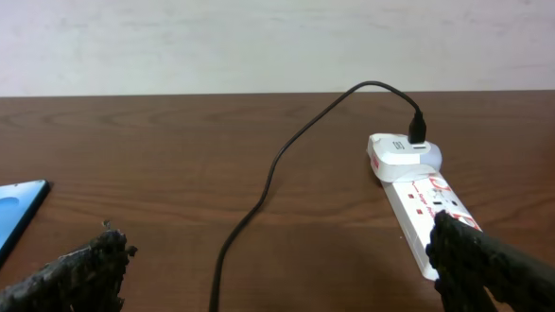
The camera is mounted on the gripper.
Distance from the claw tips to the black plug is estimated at 28.8 centimeters.
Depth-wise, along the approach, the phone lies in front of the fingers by 19.9 centimeters.
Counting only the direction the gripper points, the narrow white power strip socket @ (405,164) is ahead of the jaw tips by 21.2 centimeters.
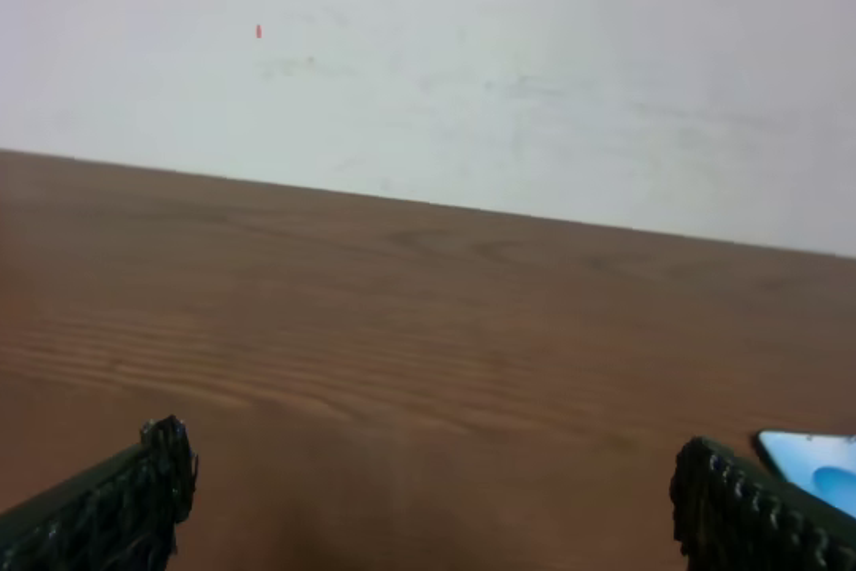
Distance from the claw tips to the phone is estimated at 34.5 centimeters.
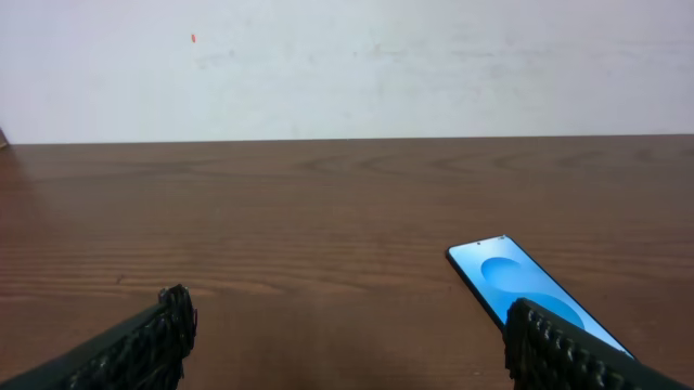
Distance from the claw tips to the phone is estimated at 27.3 centimeters.
